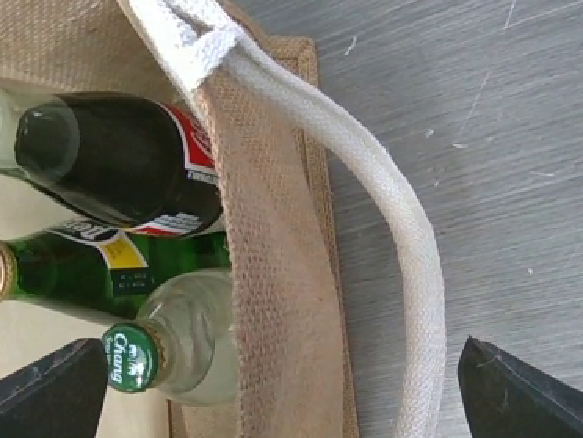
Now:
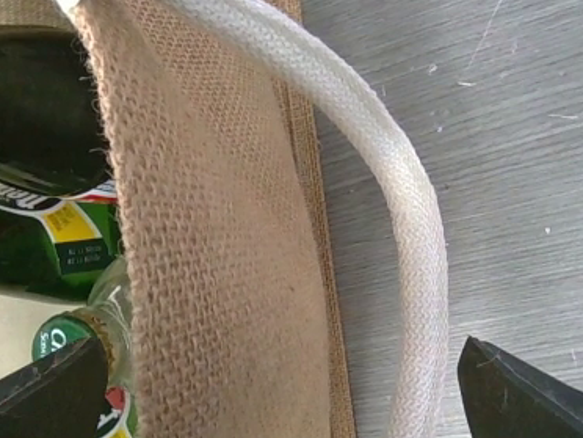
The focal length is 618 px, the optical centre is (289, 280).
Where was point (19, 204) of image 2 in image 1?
[82, 235]
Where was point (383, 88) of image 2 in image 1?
[388, 148]
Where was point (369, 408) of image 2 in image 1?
[374, 431]
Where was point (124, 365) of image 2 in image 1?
[174, 365]
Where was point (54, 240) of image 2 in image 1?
[109, 267]
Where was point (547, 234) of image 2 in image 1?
[530, 274]
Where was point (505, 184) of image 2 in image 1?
[493, 231]
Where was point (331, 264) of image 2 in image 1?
[341, 300]
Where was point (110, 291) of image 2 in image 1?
[154, 309]
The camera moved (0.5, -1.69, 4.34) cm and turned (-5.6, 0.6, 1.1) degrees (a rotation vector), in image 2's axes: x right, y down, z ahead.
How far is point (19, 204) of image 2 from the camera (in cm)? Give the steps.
Same point in image 1: (82, 235)
Lens distortion: small
With the camera's turn undone = (82, 235) rotated by (5.6, -0.6, -1.1) degrees = (71, 178)
Disparity in x = 71 − 19 = 52 px
Pixels from centre = 71 − 289 = -218 px
Depth = (focal length × move right − pixels from centre × move ahead) ÷ disparity = (618 × 0.5 − (-218) × 4.34) ÷ 52 = (309 − (-946.12)) ÷ 52 = 1255.12 ÷ 52 = 24.1 cm
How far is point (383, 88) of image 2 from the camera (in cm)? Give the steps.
Same point in image 1: (388, 148)
Lens distortion: small
With the camera's turn undone = (388, 148) rotated by (5.6, -0.6, -1.1) degrees = (381, 82)
Disparity in y = 82 − 88 = -6 px, too small to triangulate
Depth by eye ≈ 31.0 cm
